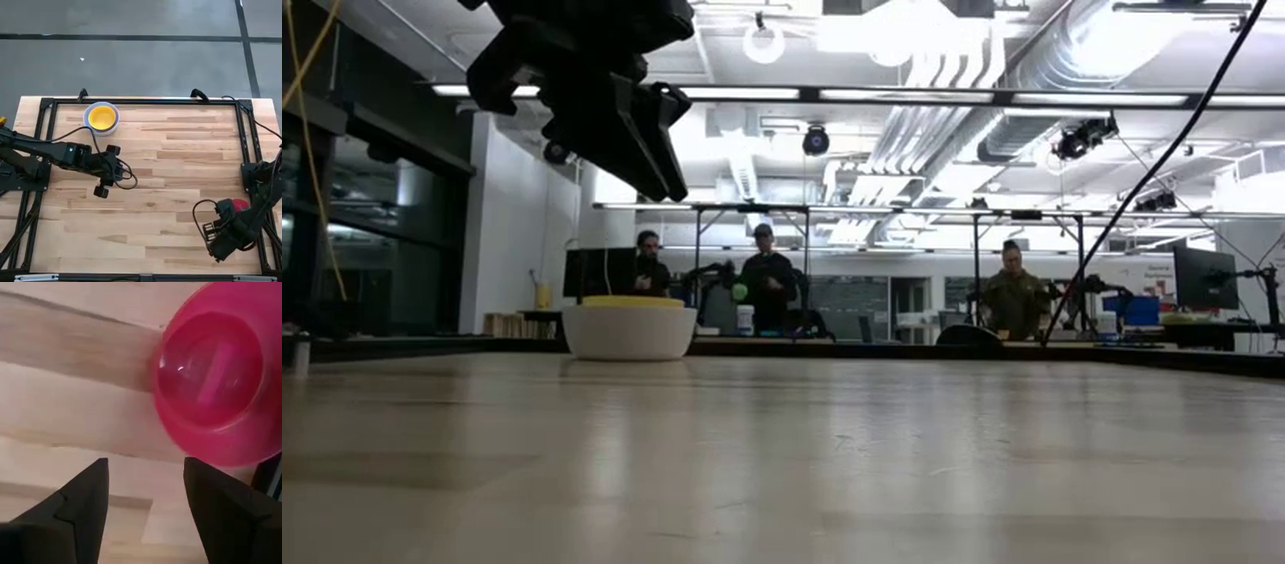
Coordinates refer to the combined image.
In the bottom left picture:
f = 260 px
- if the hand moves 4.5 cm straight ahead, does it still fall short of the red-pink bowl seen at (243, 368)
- Yes.
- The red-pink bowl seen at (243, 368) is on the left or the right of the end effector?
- Right, I think.
